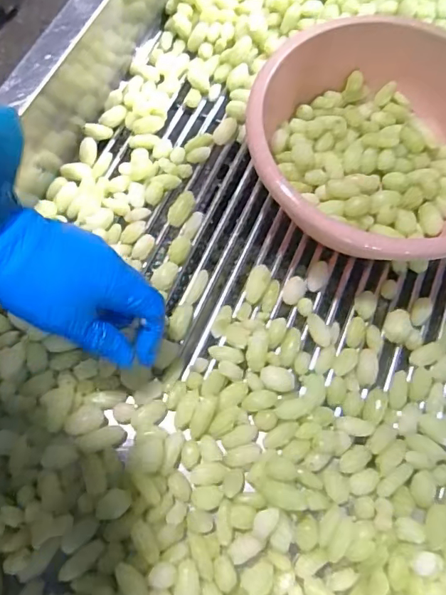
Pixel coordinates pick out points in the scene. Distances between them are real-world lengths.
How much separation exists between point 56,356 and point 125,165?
191mm

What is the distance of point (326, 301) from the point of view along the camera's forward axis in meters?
0.436

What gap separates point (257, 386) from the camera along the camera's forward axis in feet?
1.331

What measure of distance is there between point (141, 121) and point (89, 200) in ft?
0.319

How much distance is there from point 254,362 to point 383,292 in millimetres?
138

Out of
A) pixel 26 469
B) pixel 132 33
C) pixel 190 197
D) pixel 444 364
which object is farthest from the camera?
pixel 132 33

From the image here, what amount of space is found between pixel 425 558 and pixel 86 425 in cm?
26.8

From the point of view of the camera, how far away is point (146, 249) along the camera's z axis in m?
0.446

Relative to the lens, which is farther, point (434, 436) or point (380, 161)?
point (380, 161)

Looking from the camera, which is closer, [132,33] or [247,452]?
[247,452]

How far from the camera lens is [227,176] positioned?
47.8 centimetres

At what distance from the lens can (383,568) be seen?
1.181ft

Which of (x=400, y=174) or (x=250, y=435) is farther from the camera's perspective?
(x=400, y=174)

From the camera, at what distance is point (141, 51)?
1.682ft

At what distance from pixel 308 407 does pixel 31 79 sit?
0.355m

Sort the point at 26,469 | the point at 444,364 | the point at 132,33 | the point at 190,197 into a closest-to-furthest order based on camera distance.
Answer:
the point at 26,469, the point at 444,364, the point at 190,197, the point at 132,33

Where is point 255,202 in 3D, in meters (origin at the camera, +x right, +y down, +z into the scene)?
(0.031, -0.093, 0.457)

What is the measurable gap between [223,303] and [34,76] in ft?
0.830

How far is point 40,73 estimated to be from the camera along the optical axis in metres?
0.395

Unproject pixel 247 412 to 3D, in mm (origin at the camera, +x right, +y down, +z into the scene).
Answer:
(20, 92, 402)

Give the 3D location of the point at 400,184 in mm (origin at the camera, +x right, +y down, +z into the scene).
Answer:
(169, -108, 449)

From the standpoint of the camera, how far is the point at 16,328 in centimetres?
41.6

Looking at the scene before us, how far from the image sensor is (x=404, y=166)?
45.7cm
